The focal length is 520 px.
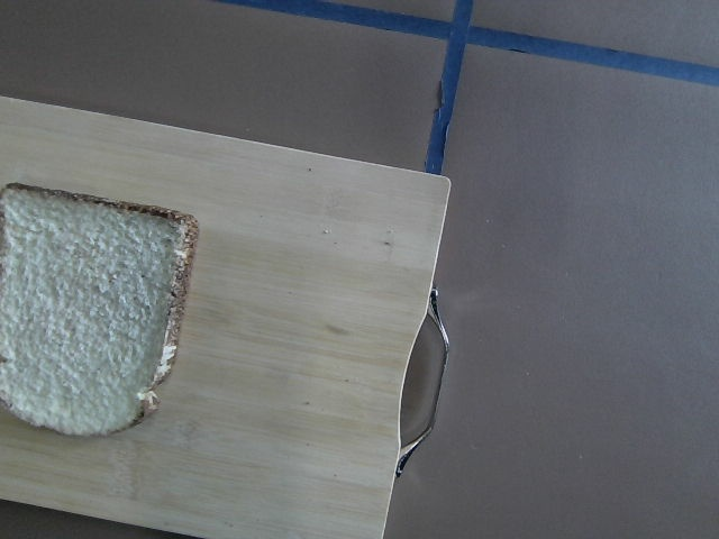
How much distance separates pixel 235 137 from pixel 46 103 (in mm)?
120

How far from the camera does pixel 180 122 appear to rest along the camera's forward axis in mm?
315

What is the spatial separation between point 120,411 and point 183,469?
5.2 cm

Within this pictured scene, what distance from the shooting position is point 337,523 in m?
0.316

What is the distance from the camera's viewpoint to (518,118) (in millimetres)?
311

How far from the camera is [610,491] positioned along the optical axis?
323 millimetres

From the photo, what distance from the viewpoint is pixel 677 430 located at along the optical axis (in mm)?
320

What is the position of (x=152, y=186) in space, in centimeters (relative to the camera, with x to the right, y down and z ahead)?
(-12.4, -4.8, 30.8)

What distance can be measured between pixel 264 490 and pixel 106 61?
278mm

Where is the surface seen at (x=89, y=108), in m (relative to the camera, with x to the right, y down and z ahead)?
(-0.165, -0.097, 0.316)

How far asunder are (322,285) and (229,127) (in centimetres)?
11.2

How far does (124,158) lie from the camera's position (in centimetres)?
30.8

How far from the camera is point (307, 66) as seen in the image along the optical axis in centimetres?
31.2

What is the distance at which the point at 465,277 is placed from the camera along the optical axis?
317 millimetres

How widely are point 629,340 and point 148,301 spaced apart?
0.958 ft

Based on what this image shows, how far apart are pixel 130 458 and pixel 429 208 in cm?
23.6

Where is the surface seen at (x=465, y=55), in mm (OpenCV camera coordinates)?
(62, -126, 309)

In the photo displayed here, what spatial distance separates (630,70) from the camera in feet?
1.008
